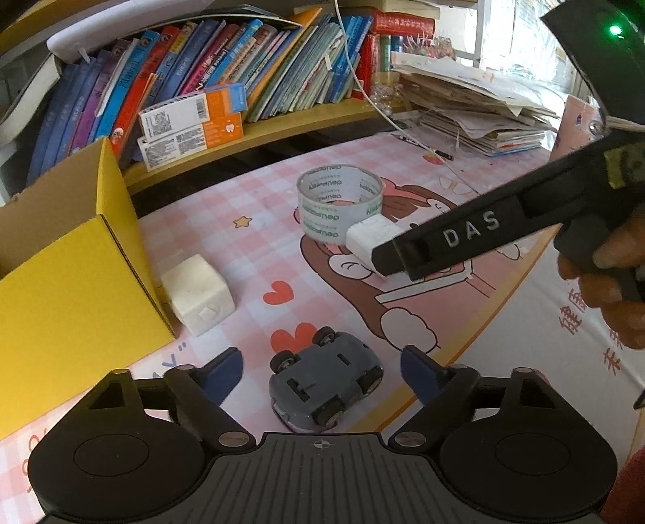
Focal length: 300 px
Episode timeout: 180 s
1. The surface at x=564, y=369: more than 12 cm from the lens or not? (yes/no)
Yes
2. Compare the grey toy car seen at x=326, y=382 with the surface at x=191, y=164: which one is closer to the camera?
The grey toy car seen at x=326, y=382, by the look of it.
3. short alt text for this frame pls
Gripper over upside-down toy car on desk
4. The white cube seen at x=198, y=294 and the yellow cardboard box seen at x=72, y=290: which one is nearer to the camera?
The closer one is the yellow cardboard box.
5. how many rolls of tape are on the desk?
One
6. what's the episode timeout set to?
180 s
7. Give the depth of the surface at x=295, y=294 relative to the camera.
Approximately 24.0 cm.
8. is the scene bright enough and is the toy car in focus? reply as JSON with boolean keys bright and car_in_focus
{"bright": true, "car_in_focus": true}
